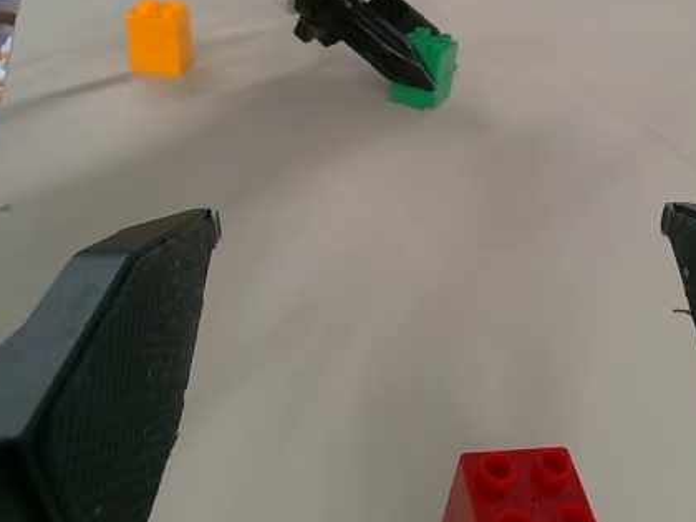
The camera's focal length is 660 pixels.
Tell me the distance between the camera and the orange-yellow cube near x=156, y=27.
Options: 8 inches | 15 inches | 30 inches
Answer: 15 inches
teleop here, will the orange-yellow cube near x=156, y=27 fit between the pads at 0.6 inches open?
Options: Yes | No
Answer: No
